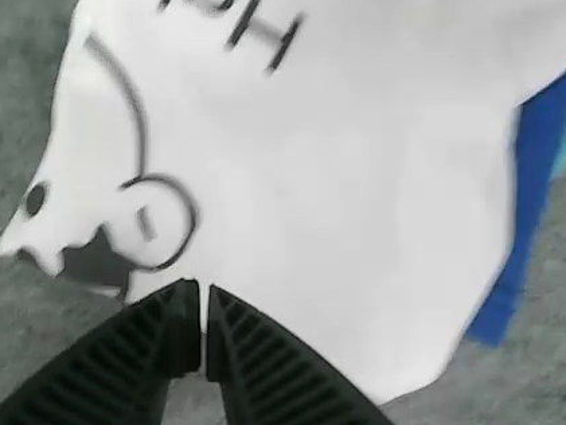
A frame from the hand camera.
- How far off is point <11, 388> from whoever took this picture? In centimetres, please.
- About 25.2 cm.
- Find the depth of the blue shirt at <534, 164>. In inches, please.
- I'd estimate 7.2 in.
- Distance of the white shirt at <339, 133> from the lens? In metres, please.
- It's about 0.184 m away.
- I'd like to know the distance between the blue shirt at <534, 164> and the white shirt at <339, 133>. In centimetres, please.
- My estimate is 5.7 cm.
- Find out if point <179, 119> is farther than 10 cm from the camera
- Yes.
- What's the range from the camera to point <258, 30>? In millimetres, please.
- 175 mm or so.
